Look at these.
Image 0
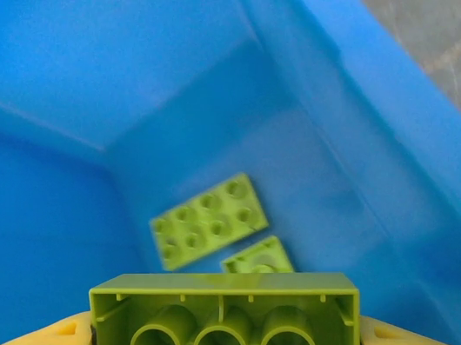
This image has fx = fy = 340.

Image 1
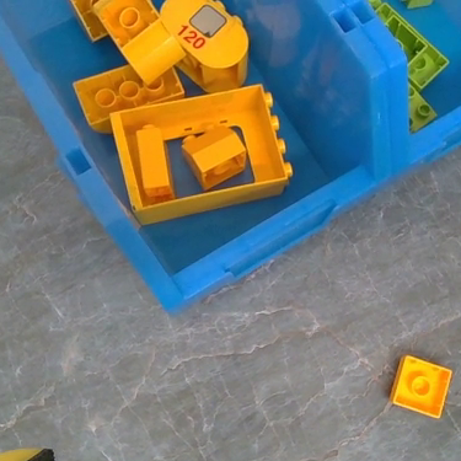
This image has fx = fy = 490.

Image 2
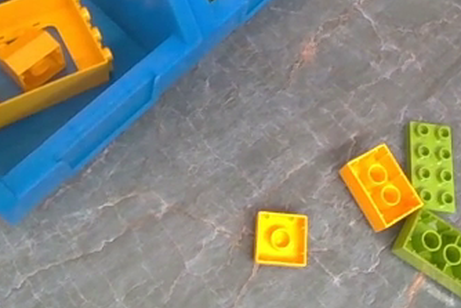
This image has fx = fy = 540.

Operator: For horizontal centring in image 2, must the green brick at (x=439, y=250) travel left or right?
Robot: Left.
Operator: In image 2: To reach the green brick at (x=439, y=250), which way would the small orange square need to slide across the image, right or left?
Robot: Right.
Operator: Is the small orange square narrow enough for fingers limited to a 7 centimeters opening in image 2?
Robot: Yes.
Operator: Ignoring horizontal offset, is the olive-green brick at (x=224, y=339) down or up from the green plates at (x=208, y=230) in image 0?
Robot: Down.
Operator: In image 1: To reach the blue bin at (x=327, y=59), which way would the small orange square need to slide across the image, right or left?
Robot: Left.
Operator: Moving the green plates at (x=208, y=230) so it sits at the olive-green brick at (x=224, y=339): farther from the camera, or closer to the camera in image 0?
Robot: Closer.
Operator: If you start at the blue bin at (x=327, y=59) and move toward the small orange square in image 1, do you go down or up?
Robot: Down.
